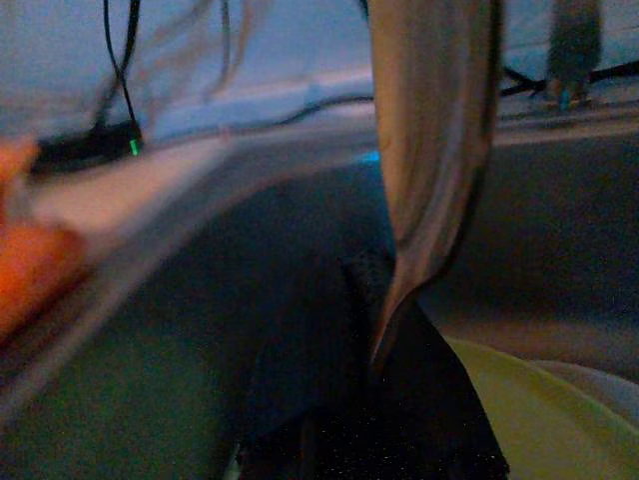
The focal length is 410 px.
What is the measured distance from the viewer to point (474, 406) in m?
0.060

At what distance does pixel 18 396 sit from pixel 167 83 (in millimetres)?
346

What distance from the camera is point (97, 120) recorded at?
17.14 inches

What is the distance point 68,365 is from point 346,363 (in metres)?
0.151

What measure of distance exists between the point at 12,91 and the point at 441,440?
59.3 centimetres

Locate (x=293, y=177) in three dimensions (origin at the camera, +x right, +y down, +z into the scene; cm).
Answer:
(-2.0, -4.2, 30.2)

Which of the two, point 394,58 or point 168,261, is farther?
point 168,261

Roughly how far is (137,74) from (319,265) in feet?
1.340

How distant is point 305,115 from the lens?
0.389 meters

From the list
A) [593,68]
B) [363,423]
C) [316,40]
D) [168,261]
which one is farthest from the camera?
[316,40]

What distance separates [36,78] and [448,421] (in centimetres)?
55.7

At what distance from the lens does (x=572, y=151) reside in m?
0.265

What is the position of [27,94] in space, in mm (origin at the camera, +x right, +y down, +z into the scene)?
(-344, -161, 462)

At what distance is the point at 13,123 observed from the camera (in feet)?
1.604

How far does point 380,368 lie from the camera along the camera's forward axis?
0.065 metres

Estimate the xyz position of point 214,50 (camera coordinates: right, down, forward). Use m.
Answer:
(-0.104, -0.179, 0.389)

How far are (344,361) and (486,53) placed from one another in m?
0.056

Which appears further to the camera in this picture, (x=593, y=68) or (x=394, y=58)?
(x=593, y=68)

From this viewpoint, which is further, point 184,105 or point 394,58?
point 184,105

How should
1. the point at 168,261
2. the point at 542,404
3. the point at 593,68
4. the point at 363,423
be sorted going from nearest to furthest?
the point at 363,423 < the point at 542,404 < the point at 168,261 < the point at 593,68

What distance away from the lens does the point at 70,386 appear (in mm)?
160

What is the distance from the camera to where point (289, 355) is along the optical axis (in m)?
0.065

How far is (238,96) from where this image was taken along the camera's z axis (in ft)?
1.329
